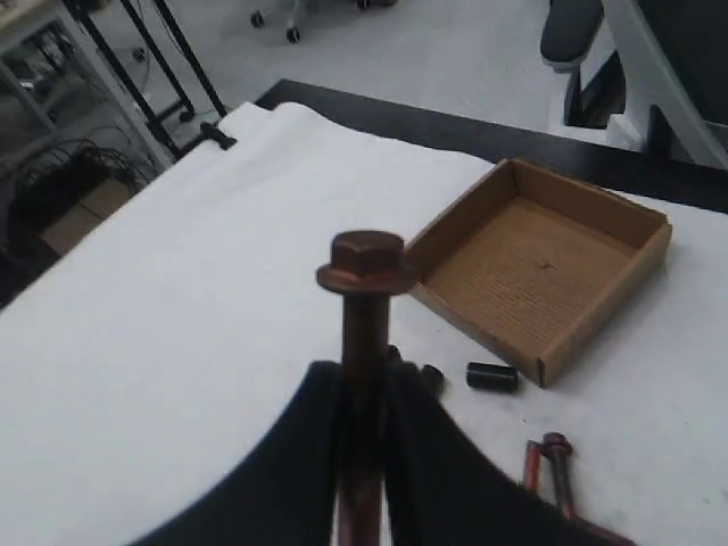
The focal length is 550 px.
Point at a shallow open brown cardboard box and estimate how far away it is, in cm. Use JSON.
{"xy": [592, 323], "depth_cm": 39.4}
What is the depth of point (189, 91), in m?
2.571
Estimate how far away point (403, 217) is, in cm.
55.9
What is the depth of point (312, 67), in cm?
242.2
